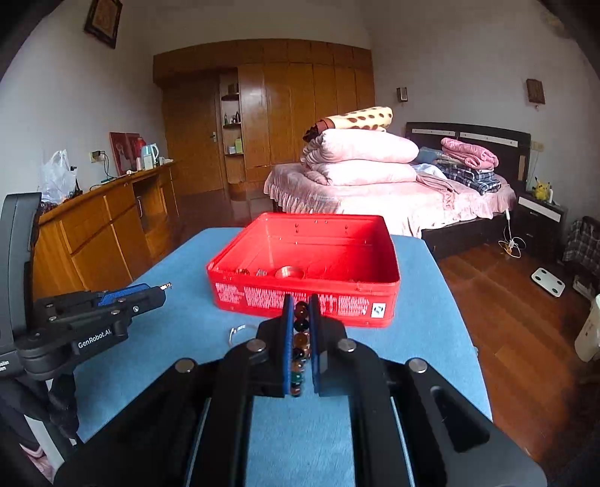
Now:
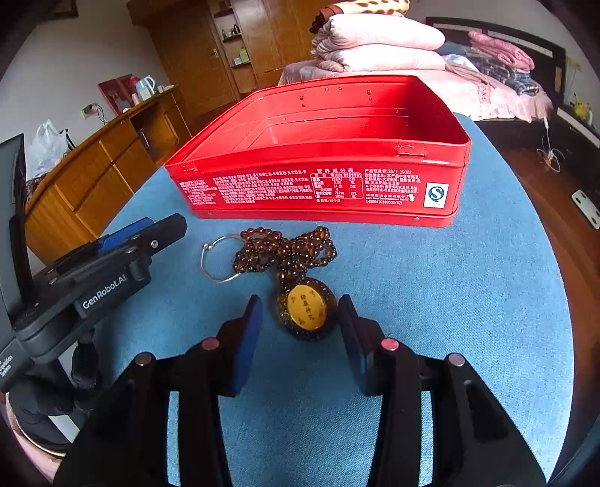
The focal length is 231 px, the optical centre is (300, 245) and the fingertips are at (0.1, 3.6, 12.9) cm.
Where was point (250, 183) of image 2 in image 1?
[269, 296]
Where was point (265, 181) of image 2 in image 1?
[279, 296]
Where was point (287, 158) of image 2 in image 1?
[294, 285]
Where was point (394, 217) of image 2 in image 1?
[354, 322]
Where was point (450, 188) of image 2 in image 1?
[386, 307]
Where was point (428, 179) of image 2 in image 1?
[373, 302]
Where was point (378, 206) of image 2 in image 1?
[344, 316]
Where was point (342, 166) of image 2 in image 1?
[326, 294]
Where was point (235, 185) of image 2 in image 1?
[258, 295]
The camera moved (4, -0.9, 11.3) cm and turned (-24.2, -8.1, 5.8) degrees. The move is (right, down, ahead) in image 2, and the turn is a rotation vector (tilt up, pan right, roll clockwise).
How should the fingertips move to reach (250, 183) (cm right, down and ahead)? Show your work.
Match in image 1: (269, 296)
Lens distortion: small
With the camera's turn undone = (269, 296) rotated by (24.2, 8.1, -5.8) degrees = (303, 198)
Shift in x = 303 - 250 = 53 px
Pixels from centre = 303 - 300 = 3 px
Depth = (focal length × move right - pixels from centre × move ahead) / shift = (231 × 4 - 3 × 11.3) / 53 = (924 - 33.9) / 53 = 890.1 / 53 = 16.8 cm
Right of the camera ≈ -3.8 cm
Down from the camera ≈ -4.7 cm
Offset = (right, down, depth) - fingertips = (-3.8, -4.7, 16.8) - (0.1, 3.6, 12.9) = (-3.9, -8.3, 3.9) cm
Between the fingers? no
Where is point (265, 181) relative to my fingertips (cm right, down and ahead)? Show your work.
Match in image 1: (279, 296)
Lens distortion: small
With the camera's turn undone = (279, 296) rotated by (24.2, 8.1, -5.8) degrees = (312, 197)
Shift in x = 312 - 265 = 47 px
Pixels from centre = 312 - 300 = 12 px
Depth = (focal length × move right - pixels from centre × move ahead) / shift = (231 × 4 - 12 × 11.3) / 47 = (924 - 135.6) / 47 = 788.4 / 47 = 16.8 cm
Right of the camera ≈ -2.6 cm
Down from the camera ≈ -4.9 cm
Offset = (right, down, depth) - fingertips = (-2.6, -4.9, 16.8) - (0.1, 3.6, 12.9) = (-2.7, -8.5, 3.9) cm
Between the fingers? no
